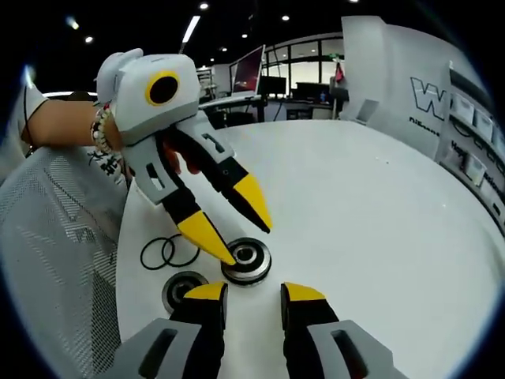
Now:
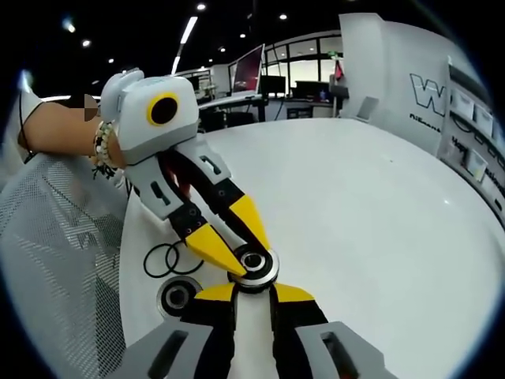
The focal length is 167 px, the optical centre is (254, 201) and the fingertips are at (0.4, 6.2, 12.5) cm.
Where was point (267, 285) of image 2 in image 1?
[259, 279]
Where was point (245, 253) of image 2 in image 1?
[238, 247]
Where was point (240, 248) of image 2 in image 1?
[233, 241]
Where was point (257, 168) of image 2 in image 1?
[255, 166]
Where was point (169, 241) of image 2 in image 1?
[165, 235]
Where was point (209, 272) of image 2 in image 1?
[203, 265]
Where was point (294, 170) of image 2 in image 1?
[291, 169]
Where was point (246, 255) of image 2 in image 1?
[239, 249]
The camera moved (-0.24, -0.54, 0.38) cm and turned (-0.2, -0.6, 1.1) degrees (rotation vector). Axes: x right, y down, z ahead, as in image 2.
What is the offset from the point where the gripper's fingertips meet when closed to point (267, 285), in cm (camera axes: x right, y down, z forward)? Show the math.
In image 1: (259, 279)
Lens distortion: small
With the camera's turn undone = (259, 279) rotated by (0.2, 0.6, -1.1) degrees = (262, 278)
Disparity in y = 278 − 285 = -7 px, too small to triangulate
Depth ≈ 12.0 cm
Right of the camera ≈ 1.0 cm
Down from the camera ≈ 6.6 cm
From the fingertips = (right, down, depth) − fingertips = (1.0, 6.6, 12.0) − (0.4, 6.2, 12.5) = (0.6, 0.4, -0.5) cm
Would closing now pinch that exact spot? yes
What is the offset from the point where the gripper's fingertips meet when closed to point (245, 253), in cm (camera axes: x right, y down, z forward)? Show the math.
In image 1: (238, 247)
Lens distortion: small
With the camera's turn undone = (238, 247) rotated by (0.2, 0.6, -1.1) degrees = (241, 247)
Disparity in y = 247 − 253 = -6 px, too small to triangulate
Depth ≈ 13.3 cm
Right of the camera ≈ -0.7 cm
Down from the camera ≈ 4.3 cm
From the fingertips = (right, down, depth) − fingertips = (-0.7, 4.3, 13.3) − (0.4, 6.2, 12.5) = (-1.1, -1.9, 0.8) cm
Would closing now pinch that exact spot? no
